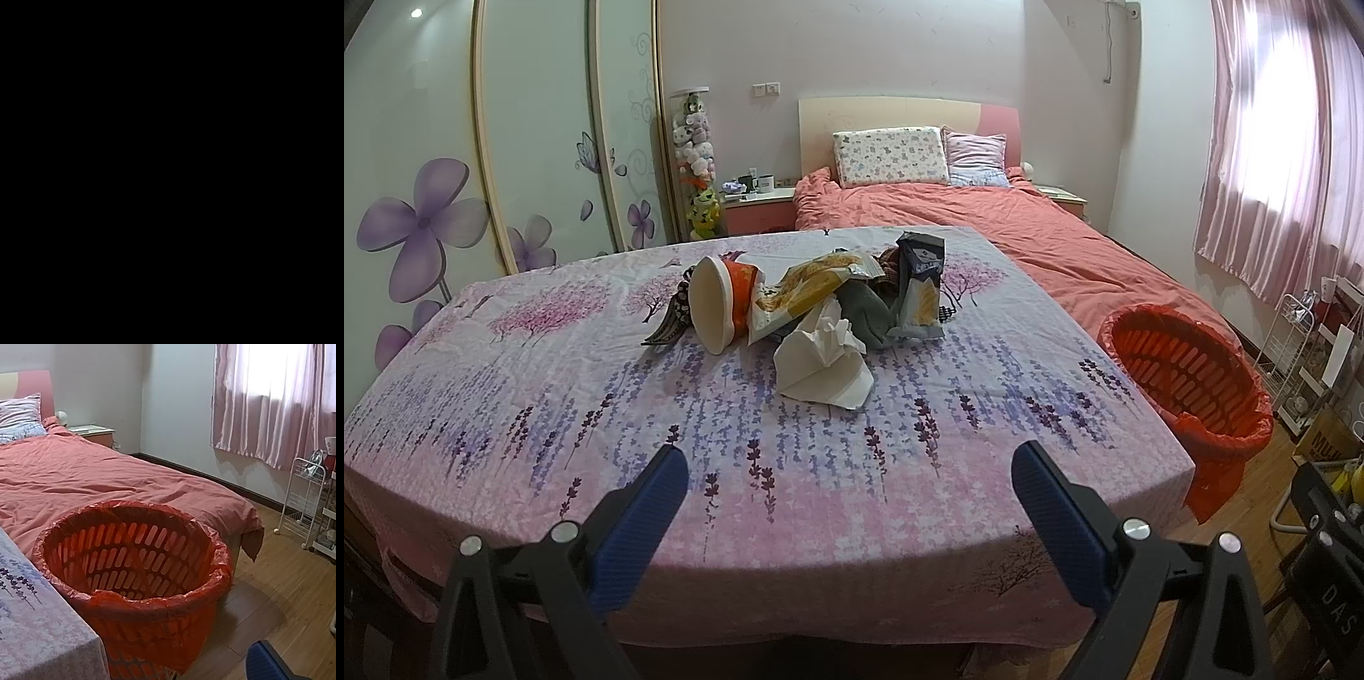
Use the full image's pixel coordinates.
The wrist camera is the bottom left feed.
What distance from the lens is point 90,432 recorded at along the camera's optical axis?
2.595m

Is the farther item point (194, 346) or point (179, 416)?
point (179, 416)

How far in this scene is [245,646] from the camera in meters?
1.194

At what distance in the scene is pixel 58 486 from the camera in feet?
4.397

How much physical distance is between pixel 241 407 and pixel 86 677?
2578 millimetres

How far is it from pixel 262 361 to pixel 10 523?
2.199 meters

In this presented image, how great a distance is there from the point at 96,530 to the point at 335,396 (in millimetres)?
2113

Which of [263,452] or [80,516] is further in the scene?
[263,452]

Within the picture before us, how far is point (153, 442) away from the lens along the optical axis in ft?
11.049

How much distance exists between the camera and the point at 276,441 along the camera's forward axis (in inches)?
92.12

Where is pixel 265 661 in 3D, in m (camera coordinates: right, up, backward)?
(0.034, -0.048, -0.095)

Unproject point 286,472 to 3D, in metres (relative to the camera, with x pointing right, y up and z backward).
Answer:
(0.932, 0.331, -2.409)

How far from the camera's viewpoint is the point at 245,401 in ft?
8.086

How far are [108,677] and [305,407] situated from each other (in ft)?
7.597

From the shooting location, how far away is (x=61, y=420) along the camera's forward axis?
8.519 ft

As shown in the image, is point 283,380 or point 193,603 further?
point 283,380

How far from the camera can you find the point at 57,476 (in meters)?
1.475
